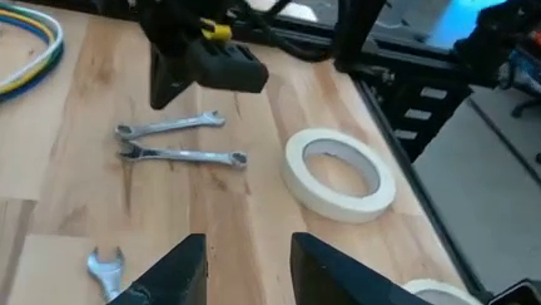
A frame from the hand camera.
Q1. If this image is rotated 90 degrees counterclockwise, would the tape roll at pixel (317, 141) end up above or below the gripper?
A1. above

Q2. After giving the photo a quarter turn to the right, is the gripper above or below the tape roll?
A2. above

